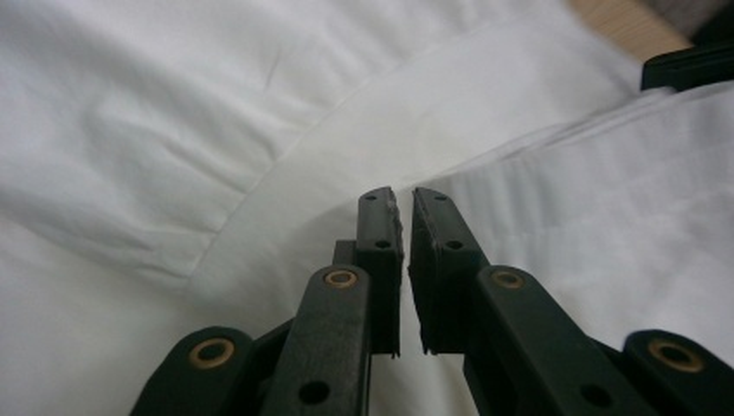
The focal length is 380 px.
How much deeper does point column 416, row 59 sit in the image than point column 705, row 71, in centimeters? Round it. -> 6 centimeters.
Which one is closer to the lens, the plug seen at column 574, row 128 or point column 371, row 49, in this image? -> No plug in this image.
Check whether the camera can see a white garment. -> Yes.
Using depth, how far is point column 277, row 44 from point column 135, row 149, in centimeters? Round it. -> 10 centimeters.
